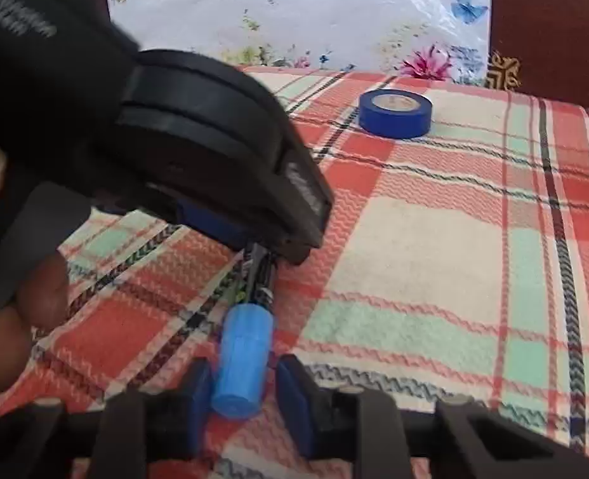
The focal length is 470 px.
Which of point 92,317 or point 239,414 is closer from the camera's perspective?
point 239,414

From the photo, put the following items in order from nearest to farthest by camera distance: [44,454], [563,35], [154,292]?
[44,454] → [154,292] → [563,35]

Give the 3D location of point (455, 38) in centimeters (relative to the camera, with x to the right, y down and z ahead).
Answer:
(16.4, -20.2, 43.3)

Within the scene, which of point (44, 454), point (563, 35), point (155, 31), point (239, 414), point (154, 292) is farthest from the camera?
point (155, 31)

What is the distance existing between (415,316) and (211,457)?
93 mm

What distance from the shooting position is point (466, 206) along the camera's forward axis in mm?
247

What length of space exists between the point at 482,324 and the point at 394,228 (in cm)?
7.1

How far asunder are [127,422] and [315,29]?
479 millimetres

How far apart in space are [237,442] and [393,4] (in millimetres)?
442

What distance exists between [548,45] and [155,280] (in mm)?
428

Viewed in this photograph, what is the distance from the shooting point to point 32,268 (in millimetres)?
100

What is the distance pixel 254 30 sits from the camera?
1.646 ft

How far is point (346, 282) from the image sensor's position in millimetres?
196

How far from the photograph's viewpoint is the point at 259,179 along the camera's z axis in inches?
4.27

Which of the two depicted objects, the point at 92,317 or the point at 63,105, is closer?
the point at 63,105

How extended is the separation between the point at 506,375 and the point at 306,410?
0.092 metres

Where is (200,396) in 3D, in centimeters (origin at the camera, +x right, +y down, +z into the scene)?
(-2.1, 3.6, 10.5)

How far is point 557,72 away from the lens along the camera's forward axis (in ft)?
1.337

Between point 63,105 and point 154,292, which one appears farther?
point 154,292

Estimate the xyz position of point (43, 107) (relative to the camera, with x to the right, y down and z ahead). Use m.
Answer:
(-0.045, -0.025, 0.077)

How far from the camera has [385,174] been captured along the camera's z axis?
0.907ft

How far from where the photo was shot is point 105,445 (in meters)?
0.069

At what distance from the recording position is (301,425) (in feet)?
0.322
